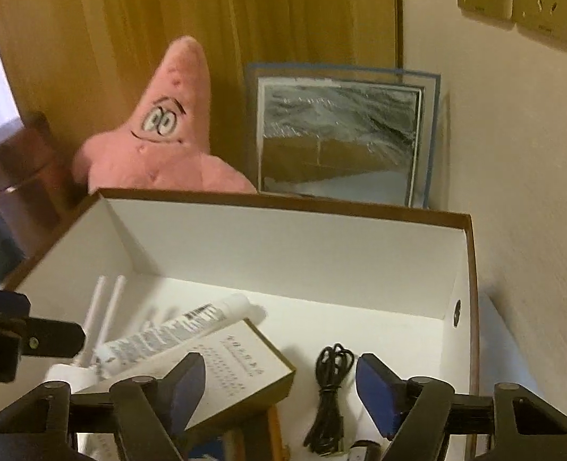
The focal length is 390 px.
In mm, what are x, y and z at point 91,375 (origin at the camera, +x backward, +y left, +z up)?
(-267, 149, -109)

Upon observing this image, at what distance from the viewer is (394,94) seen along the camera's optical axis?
385mm

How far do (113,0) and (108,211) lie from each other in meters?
0.25

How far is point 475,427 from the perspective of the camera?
7.8 cm

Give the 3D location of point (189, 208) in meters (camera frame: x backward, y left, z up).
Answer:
(-0.342, 0.082, 0.020)

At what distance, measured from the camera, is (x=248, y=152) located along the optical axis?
1.554 ft

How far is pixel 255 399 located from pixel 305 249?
0.13m

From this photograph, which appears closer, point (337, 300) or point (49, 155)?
point (337, 300)

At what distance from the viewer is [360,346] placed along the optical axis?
1.064 feet

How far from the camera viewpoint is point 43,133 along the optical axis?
0.39m

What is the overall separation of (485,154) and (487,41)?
107 millimetres

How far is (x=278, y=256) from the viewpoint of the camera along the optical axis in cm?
34.6

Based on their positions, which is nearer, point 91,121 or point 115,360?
point 115,360

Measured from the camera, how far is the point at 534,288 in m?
0.28

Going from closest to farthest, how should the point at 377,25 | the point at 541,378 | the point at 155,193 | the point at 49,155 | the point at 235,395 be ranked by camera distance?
the point at 235,395 → the point at 541,378 → the point at 155,193 → the point at 49,155 → the point at 377,25

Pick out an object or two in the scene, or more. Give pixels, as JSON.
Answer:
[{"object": "black cable", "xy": [327, 404]}]

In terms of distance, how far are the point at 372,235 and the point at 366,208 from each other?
2.3 cm

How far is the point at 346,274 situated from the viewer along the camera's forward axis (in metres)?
0.34
